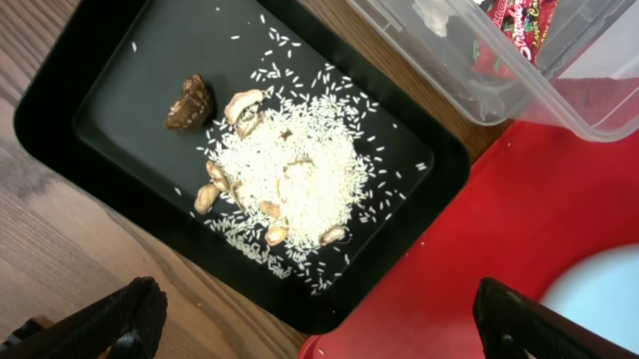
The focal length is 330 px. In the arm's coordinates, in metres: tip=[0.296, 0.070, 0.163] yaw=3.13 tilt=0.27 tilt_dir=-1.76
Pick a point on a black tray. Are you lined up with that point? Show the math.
Black tray: at (101, 94)
Spot straight below the gripper: (308, 183)
Gap right in the image ≈ -0.158 m
Gap up in the image ≈ 0.069 m
Image right, in the arm's axes = (cos(yaw), sin(yaw)) = (cos(3.13), sin(3.13)) = (-1.000, 0.012)
Image up, in the arm's axes = (-sin(yaw), cos(yaw)) = (-0.012, -1.000)
Move = gap right × image right + gap up × image up = -0.158 × (-1.000, 0.012) + 0.069 × (-0.012, -1.000) = (0.157, -0.071) m
Target = tip + move = (0.296, 0.070) + (0.157, -0.071) = (0.453, -0.001) m
Length of the move = √(0.157² + (-0.071)²) = 0.172 m
Lined up (within 0.02 m)? 0.172 ≥ 0.02, so no
